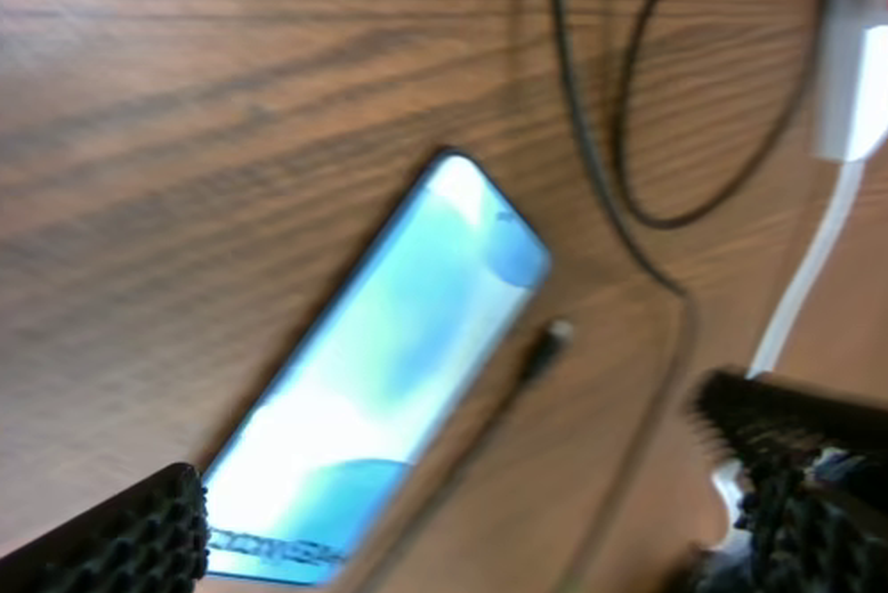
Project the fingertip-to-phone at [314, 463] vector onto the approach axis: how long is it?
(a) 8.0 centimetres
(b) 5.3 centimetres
(a)
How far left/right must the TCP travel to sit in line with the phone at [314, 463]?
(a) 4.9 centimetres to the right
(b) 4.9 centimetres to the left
(b)
